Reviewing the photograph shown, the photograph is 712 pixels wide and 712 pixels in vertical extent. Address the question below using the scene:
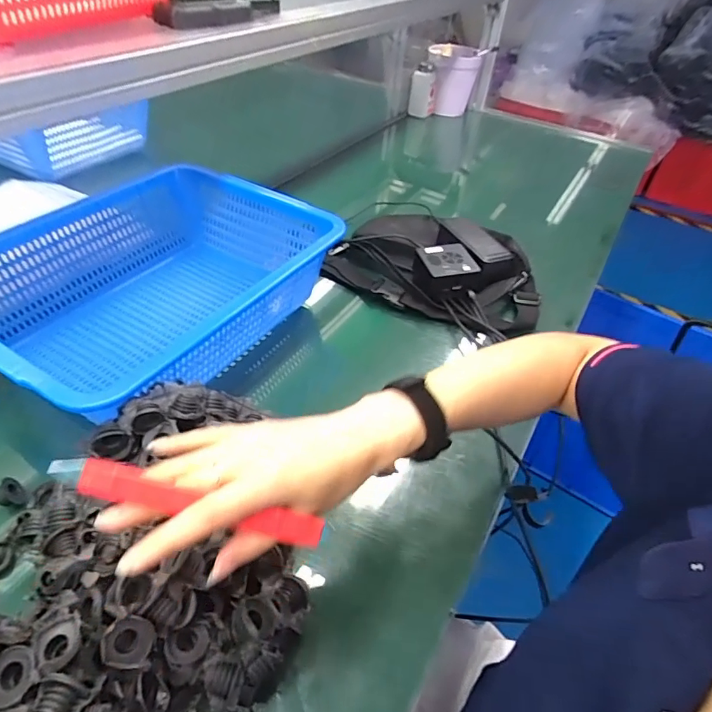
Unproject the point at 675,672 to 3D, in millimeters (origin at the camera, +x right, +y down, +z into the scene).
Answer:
(124, 123, 186)

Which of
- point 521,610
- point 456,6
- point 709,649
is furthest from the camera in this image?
point 456,6

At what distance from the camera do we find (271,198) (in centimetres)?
64.7

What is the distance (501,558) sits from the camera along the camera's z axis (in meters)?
0.58

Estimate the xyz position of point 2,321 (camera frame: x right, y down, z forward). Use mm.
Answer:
(-408, -40, 556)

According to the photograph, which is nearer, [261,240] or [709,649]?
[709,649]

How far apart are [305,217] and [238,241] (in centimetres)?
12.8

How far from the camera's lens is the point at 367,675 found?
0.37m

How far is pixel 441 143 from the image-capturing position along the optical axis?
1.36m

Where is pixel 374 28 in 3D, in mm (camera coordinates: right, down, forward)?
(28, -509, 751)

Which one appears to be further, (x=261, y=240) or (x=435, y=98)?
(x=435, y=98)

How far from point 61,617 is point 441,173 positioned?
139.9 centimetres

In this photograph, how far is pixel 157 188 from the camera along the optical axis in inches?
26.57

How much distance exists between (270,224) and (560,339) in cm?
42.8

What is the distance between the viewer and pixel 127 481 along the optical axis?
26.0cm

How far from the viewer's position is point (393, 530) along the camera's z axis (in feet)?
1.47

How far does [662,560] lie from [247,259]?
0.64 meters

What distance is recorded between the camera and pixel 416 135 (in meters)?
1.30

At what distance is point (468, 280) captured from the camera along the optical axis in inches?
26.24

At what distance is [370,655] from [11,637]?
25.2cm

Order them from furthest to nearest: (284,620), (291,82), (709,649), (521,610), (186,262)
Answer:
(291,82) > (186,262) > (521,610) > (284,620) > (709,649)

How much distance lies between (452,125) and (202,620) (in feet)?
4.42

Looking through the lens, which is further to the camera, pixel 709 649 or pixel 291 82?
pixel 291 82
